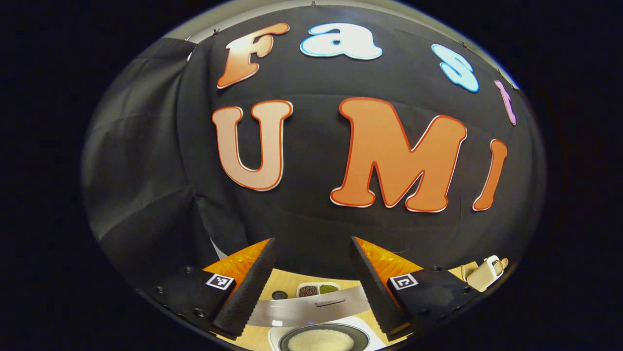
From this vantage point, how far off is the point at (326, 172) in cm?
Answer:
around 37.3 cm
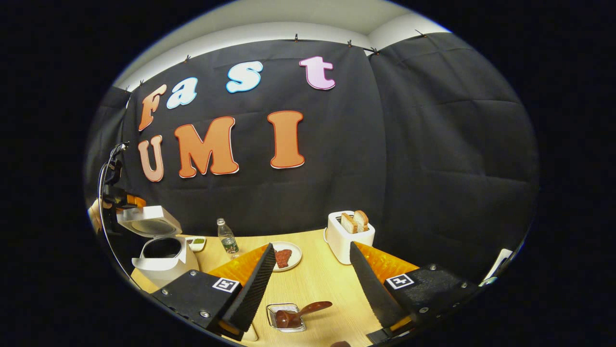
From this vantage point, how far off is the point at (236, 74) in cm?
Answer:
around 57.7 cm
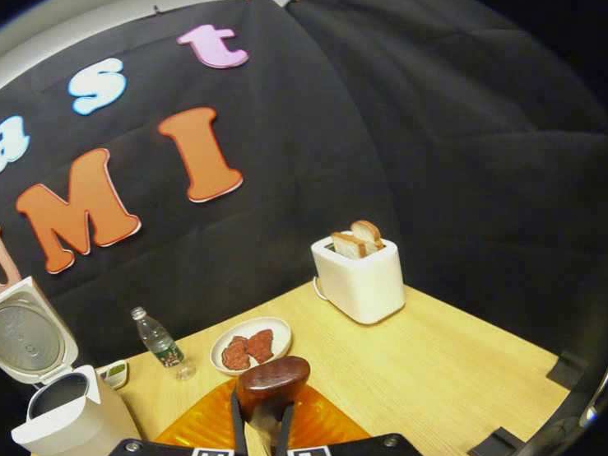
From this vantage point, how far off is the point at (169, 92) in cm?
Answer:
around 61.0 cm
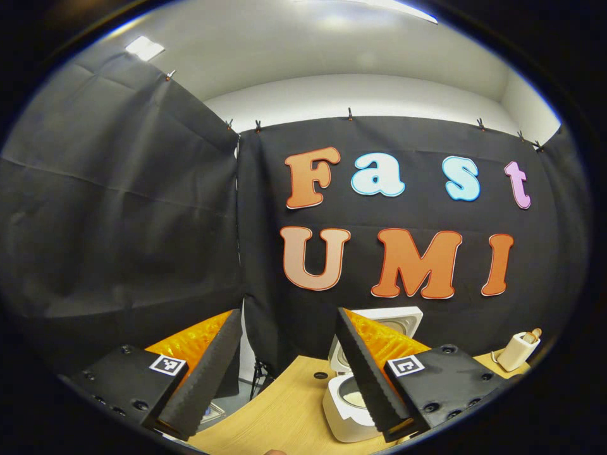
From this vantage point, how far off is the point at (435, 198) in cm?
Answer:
around 71.7 cm
